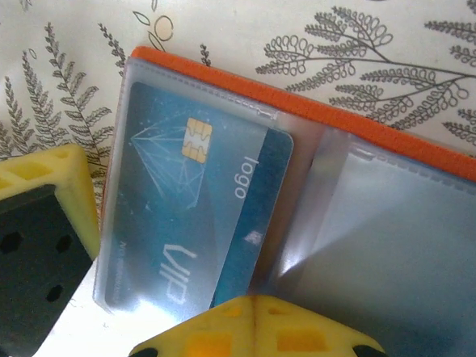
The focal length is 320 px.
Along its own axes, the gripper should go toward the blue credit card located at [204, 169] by 15 millimeters to the left and 39 millimeters up.
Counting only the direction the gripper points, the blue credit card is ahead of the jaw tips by 17 millimeters.
